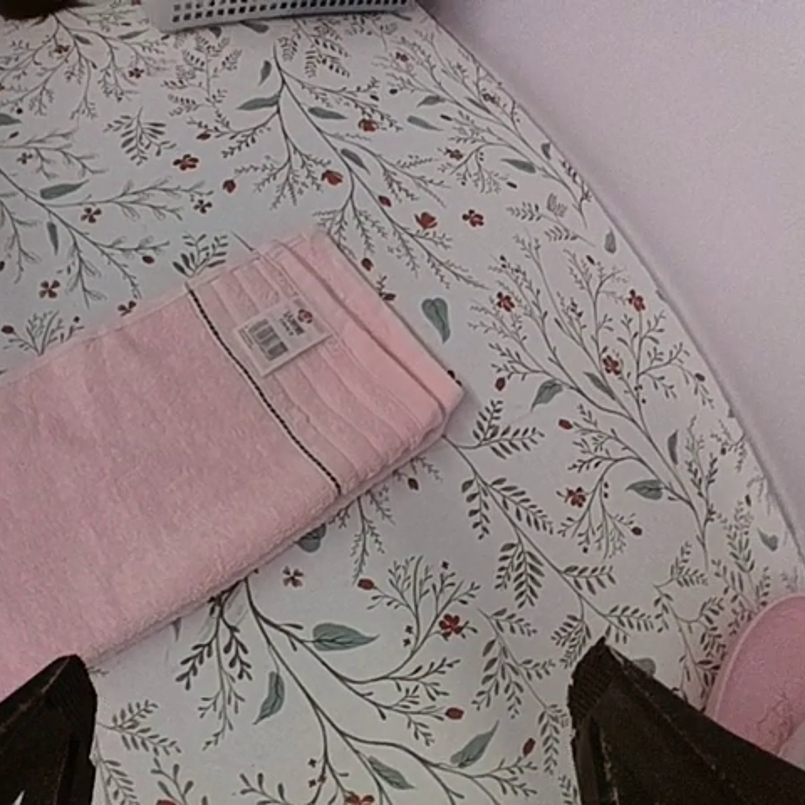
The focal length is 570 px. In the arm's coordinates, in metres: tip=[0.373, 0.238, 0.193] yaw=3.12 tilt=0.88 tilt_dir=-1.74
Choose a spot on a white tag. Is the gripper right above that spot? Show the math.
White tag: at (280, 334)
Going straight down, the gripper lands at: (268, 663)
Error right in the picture ≈ 0.003 m
Error up in the picture ≈ 0.171 m
Picture right, in the arm's axes = (cos(yaw), sin(yaw)) = (cos(3.12), sin(3.12)) = (-1.000, 0.022)
Picture up, in the arm's axes = (-sin(yaw), cos(yaw)) = (-0.022, -1.000)
Move = error right × picture right + error up × picture up = 0.003 × (-1.000, 0.022) + 0.171 × (-0.022, -1.000) = (-0.007, -0.171) m
Goal = tip + move = (0.373, 0.238) + (-0.007, -0.171) = (0.366, 0.067) m
Length of the move = √((-0.007)² + (-0.171)²) = 0.171 m
Lined up (within 0.02 m)? 0.171 ≥ 0.02, so no
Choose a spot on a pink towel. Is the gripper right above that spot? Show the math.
Pink towel: at (86, 495)
Going straight down, the gripper lands at: (268, 663)
Error right in the picture ≈ -0.092 m
Error up in the picture ≈ 0.076 m
Picture right, in the arm's axes = (cos(yaw), sin(yaw)) = (cos(3.12), sin(3.12)) = (-1.000, 0.022)
Picture up, in the arm's axes = (-sin(yaw), cos(yaw)) = (-0.022, -1.000)
Move = error right × picture right + error up × picture up = -0.092 × (-1.000, 0.022) + 0.076 × (-0.022, -1.000) = (0.090, -0.078) m
Goal = tip + move = (0.373, 0.238) + (0.090, -0.078) = (0.463, 0.160) m
Length of the move = √(0.090² + (-0.078)²) = 0.119 m
Lined up (within 0.02 m)? 0.119 ≥ 0.02, so no
